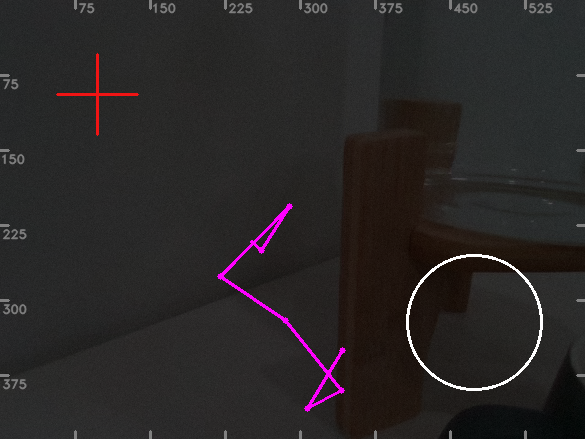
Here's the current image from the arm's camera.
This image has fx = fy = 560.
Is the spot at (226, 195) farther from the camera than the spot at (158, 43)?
yes

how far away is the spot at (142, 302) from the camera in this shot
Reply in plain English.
The camera is 372 millimeters from the spot at (142, 302).

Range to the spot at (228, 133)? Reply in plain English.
381 millimeters, roughly.

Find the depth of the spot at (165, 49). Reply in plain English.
334 millimeters, roughly.

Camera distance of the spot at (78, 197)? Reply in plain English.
Maybe 323 millimeters.

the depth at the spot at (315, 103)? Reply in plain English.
Maybe 430 millimeters.

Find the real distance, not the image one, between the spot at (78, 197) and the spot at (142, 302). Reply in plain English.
approx 87 millimeters

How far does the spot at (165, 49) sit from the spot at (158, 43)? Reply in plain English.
I get 6 millimeters.

